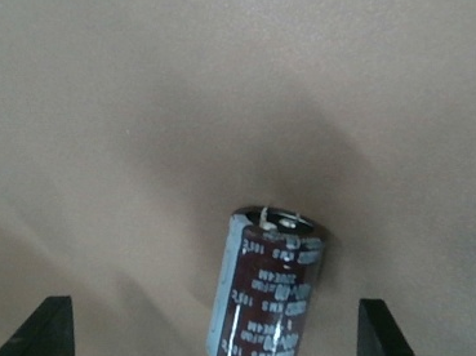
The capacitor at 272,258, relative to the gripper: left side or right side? right
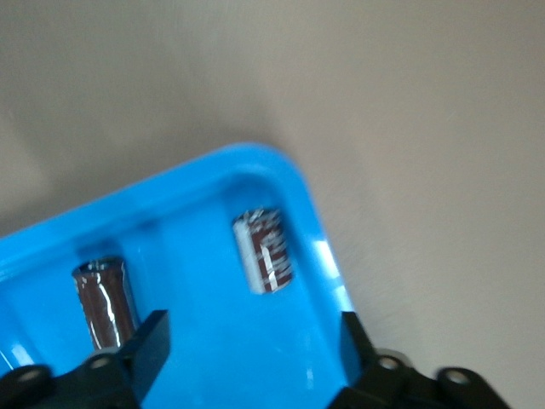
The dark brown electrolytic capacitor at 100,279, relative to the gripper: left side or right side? left
